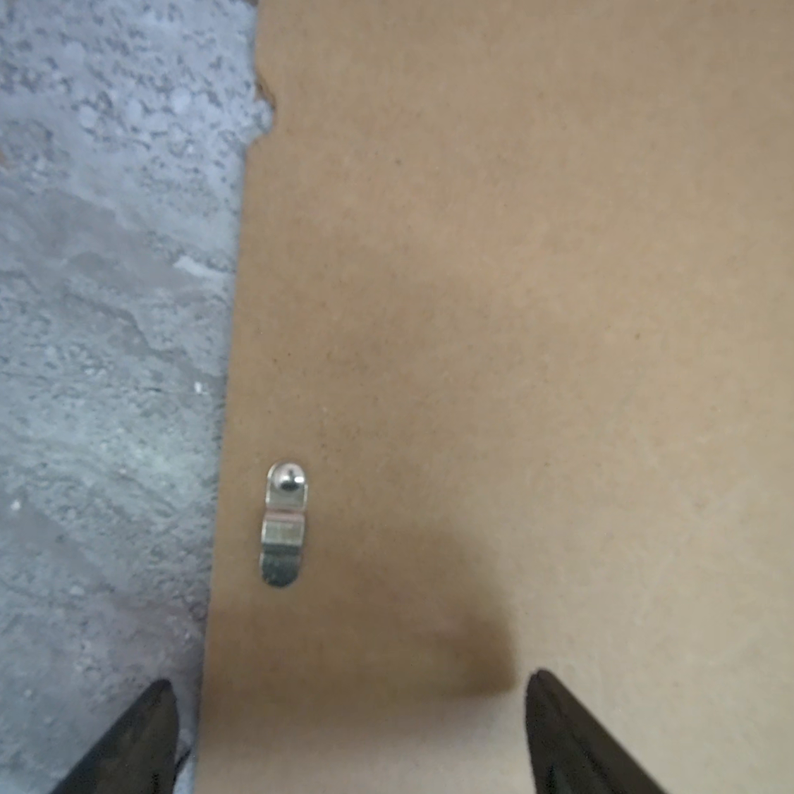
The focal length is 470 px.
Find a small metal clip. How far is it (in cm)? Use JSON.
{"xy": [288, 483], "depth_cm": 9.5}
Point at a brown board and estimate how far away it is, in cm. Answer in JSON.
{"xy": [635, 359], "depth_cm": 9.7}
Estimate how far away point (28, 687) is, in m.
0.093
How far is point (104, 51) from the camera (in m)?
0.083
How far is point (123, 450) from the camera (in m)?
0.091
